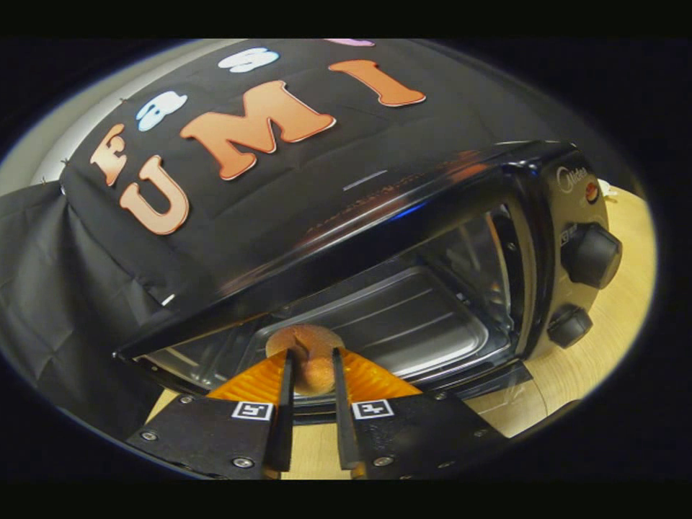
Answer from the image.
Operator: Point to the lowered door, then give the depth in cm. Format: JSON
Robot: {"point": [480, 386], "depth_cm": 13}
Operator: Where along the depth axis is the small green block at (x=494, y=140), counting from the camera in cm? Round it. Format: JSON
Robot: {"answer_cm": null}
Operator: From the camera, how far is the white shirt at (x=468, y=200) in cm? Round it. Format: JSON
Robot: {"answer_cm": null}
Operator: What distance is point (x=368, y=373) from the camera at in cm? Round it. Format: JSON
Robot: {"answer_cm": 10}
Operator: How far from the camera would you say point (x=424, y=380) is in cm? Round it. Format: JSON
Robot: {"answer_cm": 15}
